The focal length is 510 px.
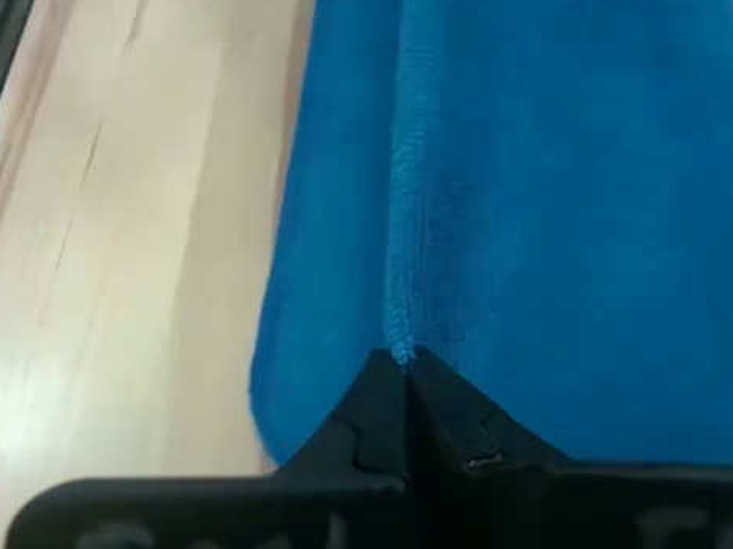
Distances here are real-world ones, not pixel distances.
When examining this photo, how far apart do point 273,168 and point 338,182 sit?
2.7 centimetres

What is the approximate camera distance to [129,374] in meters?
0.15

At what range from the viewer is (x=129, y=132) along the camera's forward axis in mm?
188

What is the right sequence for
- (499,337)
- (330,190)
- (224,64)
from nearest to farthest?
1. (499,337)
2. (330,190)
3. (224,64)

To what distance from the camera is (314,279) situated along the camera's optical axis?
0.495ft

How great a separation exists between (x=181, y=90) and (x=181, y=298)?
0.277 ft

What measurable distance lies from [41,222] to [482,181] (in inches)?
6.02

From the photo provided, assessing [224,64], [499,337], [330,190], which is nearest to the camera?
[499,337]

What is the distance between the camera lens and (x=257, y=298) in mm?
156

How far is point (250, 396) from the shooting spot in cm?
14.5

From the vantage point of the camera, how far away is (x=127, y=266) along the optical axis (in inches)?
6.56

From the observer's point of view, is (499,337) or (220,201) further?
(220,201)

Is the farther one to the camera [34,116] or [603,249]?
[34,116]

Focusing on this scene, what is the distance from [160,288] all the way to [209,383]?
37mm

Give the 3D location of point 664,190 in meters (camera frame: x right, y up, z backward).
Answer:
(0.082, 0.023, -0.146)

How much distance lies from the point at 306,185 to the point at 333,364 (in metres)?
0.06

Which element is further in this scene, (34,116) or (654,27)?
(34,116)

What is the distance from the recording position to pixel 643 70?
16.0cm

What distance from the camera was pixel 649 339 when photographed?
0.436 feet

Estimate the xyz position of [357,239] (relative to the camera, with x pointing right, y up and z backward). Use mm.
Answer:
(-3, 10, -152)

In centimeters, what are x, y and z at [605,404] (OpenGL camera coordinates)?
(5.8, -3.2, -12.9)

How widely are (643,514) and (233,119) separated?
17.7cm

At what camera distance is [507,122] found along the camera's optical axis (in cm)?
15.9
